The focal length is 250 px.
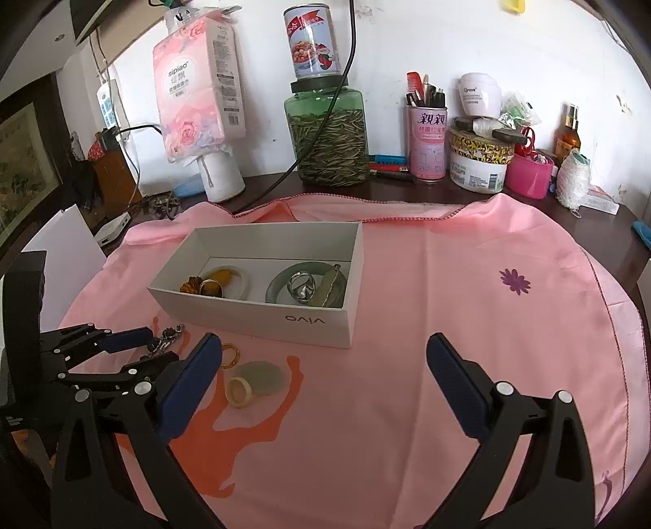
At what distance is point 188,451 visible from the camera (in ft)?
0.400

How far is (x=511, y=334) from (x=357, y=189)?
0.288 meters

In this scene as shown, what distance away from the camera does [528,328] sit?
14.7 cm

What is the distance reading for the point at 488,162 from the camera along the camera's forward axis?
0.887ft

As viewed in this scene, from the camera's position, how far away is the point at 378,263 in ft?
0.758

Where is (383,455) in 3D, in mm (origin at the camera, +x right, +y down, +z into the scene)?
(36, 112, 113)

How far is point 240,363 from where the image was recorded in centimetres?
17.6

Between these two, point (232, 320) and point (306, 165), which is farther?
point (306, 165)

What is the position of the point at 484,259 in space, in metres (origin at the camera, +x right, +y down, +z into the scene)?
(0.159, -0.006, 0.209)

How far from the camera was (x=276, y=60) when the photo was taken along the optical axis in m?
0.314

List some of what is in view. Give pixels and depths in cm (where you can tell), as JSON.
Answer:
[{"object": "green jar", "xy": [328, 134], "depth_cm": 31.7}, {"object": "pink cloth", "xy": [448, 285], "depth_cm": 19.7}, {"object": "pale green disc", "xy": [263, 377], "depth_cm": 16.6}, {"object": "white board", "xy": [61, 261]}, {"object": "pink pen cup", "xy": [427, 140], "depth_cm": 31.0}, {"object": "gold ring", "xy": [230, 355]}]

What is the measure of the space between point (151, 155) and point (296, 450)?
70.0 cm

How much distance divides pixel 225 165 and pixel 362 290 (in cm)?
32.6

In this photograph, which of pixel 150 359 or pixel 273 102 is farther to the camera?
pixel 273 102

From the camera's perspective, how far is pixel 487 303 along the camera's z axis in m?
0.175

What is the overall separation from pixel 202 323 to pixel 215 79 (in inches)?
13.57

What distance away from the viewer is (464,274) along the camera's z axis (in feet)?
0.664

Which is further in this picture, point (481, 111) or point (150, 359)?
point (481, 111)
